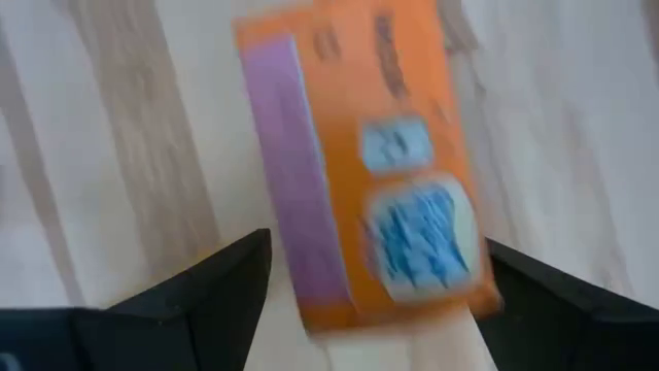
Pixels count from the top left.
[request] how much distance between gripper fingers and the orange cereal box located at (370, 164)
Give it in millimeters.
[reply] around 46 mm
